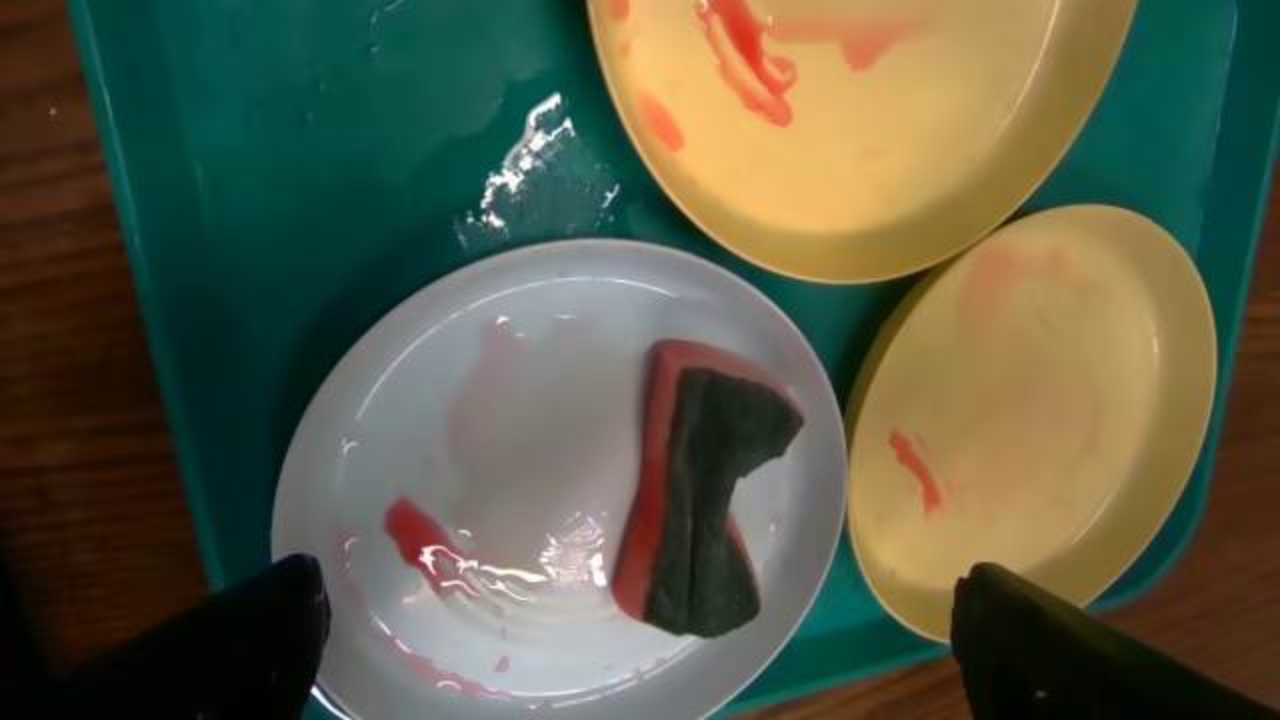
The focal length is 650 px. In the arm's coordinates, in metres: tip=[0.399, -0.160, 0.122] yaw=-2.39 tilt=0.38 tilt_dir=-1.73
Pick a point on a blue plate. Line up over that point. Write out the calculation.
Blue plate: pixel (503, 423)
Where the gripper would land: (526, 383)
Error right in the image ≈ -0.007 m
Error up in the image ≈ -0.012 m
Image right, in the arm's axes = (cos(yaw), sin(yaw)) = (cos(-2.39), sin(-2.39)) = (-0.731, -0.683)
Image up, in the arm's axes = (-sin(yaw), cos(yaw)) = (0.683, -0.731)
Move = error right × image right + error up × image up = -0.007 × (-0.731, -0.683) + (-0.012) × (0.683, -0.731) = (-0.003, 0.014) m
Target = tip + move = (0.399, -0.160) + (-0.003, 0.014) = (0.396, -0.146) m
Distance to move = √((-0.003)² + 0.014²) = 0.014 m
Lined up already (within 0.02 m)? 0.014 < 0.02, so yes
